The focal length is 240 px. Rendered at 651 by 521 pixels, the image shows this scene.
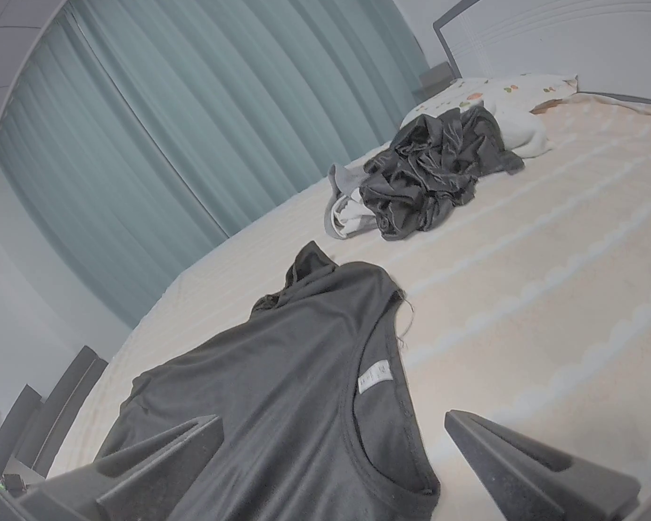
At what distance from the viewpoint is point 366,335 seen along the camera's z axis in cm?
22.7

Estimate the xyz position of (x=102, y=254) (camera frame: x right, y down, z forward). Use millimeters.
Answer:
(-1973, -125, 1715)

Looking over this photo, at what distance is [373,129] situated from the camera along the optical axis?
1.449m

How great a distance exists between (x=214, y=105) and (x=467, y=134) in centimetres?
151.4

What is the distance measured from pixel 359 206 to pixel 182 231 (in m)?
1.689

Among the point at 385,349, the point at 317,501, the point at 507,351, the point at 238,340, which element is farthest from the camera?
the point at 238,340

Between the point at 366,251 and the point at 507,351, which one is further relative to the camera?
the point at 366,251

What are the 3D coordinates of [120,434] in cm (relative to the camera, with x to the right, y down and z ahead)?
(-38.5, 30.5, 29.3)

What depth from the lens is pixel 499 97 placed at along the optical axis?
0.360 meters

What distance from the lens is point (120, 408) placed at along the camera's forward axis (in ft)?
1.298

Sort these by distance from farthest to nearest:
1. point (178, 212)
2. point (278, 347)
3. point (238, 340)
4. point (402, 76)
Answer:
point (178, 212), point (402, 76), point (238, 340), point (278, 347)

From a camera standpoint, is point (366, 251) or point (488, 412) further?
point (366, 251)

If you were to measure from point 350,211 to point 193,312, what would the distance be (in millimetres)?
501

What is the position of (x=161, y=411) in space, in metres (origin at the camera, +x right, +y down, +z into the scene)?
(-0.267, 0.233, 0.298)

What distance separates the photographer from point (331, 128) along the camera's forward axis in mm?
1420

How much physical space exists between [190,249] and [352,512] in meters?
1.959

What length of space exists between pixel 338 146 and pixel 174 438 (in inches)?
63.41

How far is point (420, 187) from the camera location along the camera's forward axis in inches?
13.29

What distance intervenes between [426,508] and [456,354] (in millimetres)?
112

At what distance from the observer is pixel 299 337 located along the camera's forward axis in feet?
0.898

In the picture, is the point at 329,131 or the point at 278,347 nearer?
the point at 278,347

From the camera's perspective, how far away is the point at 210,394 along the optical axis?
276mm

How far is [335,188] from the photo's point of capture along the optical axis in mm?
479
